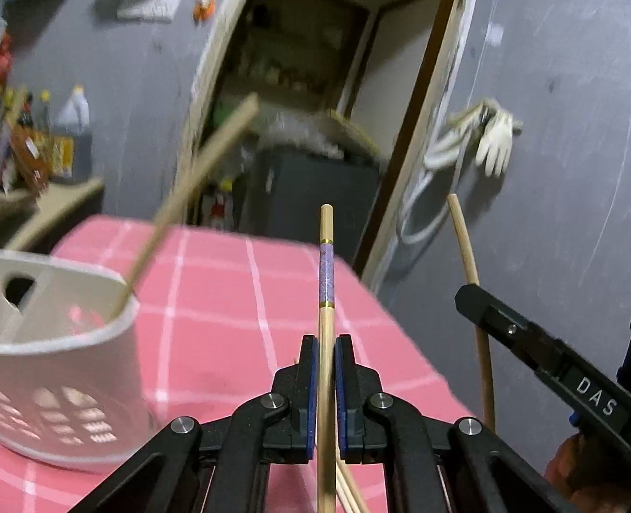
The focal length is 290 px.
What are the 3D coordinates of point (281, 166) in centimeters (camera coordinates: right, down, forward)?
(-14.1, -37.0, 114.7)

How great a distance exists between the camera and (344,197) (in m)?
1.305

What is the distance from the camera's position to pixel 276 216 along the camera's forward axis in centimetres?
121.6

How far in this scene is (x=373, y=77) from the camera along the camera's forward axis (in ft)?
5.052

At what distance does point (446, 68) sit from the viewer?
76.6cm

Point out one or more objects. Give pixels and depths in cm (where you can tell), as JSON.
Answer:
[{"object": "pink checked tablecloth", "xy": [227, 291], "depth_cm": 34.4}, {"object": "white basket", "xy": [43, 376]}, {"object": "purple band", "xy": [327, 273]}, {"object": "plain chopstick", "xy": [465, 239]}]

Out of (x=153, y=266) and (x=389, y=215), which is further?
(x=389, y=215)

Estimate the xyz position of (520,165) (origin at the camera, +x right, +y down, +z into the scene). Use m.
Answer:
(0.581, -0.269, 0.646)

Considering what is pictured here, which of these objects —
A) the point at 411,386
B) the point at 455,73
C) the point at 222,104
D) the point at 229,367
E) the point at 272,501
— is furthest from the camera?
the point at 222,104

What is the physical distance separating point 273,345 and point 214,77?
2.371 ft

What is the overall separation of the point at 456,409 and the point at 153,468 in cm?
31.8

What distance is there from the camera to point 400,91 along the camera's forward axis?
1260 millimetres

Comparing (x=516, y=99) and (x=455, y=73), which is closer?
(x=516, y=99)

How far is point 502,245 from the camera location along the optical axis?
0.698 meters

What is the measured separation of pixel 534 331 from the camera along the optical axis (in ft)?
0.319

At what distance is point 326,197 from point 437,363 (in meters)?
0.822

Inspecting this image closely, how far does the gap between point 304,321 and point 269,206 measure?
940 mm

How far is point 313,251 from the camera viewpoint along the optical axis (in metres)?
0.532
